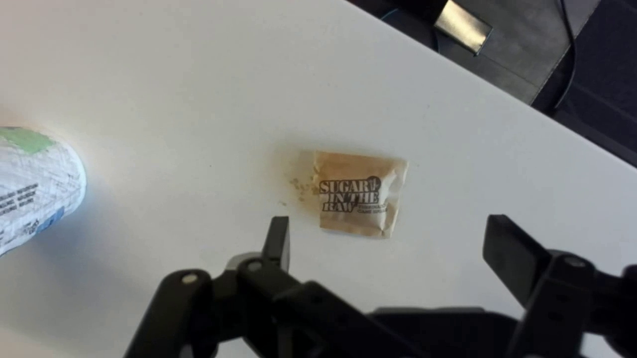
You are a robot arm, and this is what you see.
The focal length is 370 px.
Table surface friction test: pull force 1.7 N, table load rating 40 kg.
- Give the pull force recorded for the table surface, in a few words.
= 1.7 N
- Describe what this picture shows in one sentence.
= A brown Sugar In The Raw packet lies on a white table with a few brown grains beside it, a printed cylindrical container at the left edge, and black gripper fingers at the bottom.
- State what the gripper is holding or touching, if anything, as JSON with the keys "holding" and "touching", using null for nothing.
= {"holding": null, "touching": null}
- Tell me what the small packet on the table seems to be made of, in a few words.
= Brown paper
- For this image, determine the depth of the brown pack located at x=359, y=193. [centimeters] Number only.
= 20.9
